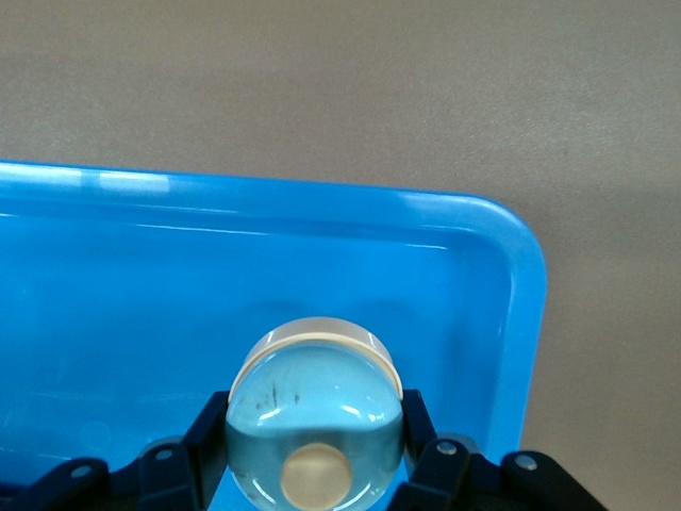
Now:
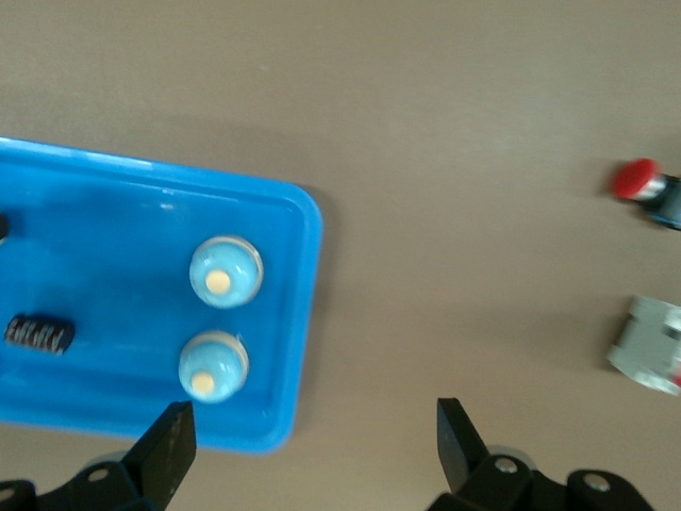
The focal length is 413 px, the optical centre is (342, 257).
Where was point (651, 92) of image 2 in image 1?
out of view
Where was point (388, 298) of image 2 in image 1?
[642, 406]
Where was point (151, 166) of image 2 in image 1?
[169, 187]
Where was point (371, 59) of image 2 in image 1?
out of view
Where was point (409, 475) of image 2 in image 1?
out of view
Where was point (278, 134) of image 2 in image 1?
[422, 101]
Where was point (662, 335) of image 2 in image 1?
out of view
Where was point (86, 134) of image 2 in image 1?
[37, 137]
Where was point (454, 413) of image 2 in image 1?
on the gripper
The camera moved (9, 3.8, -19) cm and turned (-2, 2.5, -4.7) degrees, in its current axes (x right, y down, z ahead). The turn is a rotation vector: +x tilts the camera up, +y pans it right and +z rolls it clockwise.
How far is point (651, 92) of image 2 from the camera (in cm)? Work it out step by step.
Same point in image 1: out of view, so can't triangulate
Estimated depth ≈ 36.2 cm
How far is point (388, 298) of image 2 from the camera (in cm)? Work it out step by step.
Same point in image 1: (642, 406)
Lens distortion: small
Without the rotation = (642, 406) rotated by (2, -2.5, 4.7) degrees = (600, 408)
Disparity in x = 600 - 388 = 212 px
Pixels from centre = 600 - 342 = 258 px
Depth = (focal length × move right - pixels from centre × move ahead) / disparity = (413 × 9 - 258 × (-19)) / 212 = (3717 - (-4902)) / 212 = 8619 / 212 = 40.7 cm
